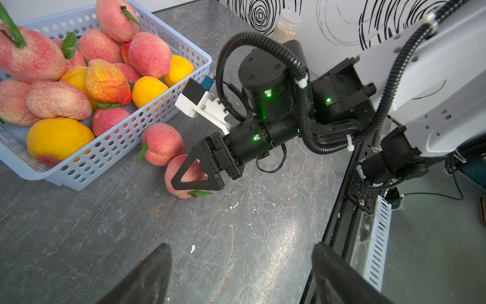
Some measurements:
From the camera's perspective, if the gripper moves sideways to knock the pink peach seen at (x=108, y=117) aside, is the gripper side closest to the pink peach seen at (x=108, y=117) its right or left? Left.
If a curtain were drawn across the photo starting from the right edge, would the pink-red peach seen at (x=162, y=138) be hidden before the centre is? No.
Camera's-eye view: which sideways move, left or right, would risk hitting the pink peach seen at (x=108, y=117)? Left.
